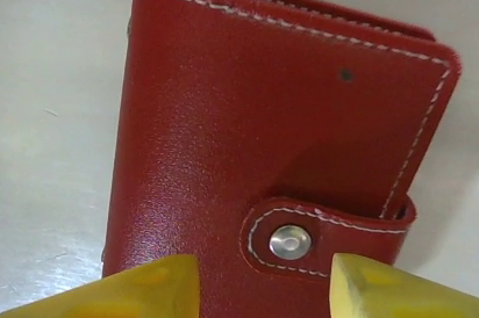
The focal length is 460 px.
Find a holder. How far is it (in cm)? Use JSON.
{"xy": [262, 128], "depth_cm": 10.0}
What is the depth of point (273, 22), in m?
0.09
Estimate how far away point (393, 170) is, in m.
0.10
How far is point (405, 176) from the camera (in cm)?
10.4
